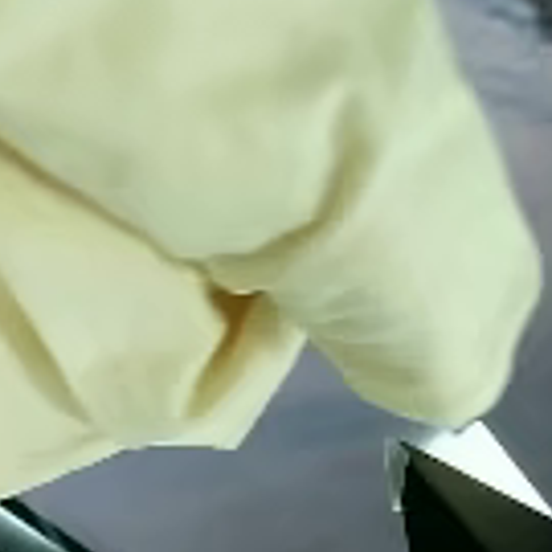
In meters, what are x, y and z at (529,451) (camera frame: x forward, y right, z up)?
(0.447, 0.113, -0.079)

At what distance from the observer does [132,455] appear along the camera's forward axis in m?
0.335

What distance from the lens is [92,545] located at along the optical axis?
338 millimetres

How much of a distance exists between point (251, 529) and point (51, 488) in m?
0.088

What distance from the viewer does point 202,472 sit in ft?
1.157

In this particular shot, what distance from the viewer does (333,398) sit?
14.75 inches

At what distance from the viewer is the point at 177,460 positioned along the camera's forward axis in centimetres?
34.6

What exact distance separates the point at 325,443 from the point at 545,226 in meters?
0.125

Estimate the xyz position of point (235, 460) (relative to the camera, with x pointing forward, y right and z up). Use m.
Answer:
(0.358, -0.015, -0.068)

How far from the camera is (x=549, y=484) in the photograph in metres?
0.461

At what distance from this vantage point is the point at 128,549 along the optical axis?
347 millimetres

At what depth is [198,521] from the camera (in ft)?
1.178

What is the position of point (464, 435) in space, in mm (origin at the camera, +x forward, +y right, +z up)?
(419, 79, -67)

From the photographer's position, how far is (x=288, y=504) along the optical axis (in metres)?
0.379
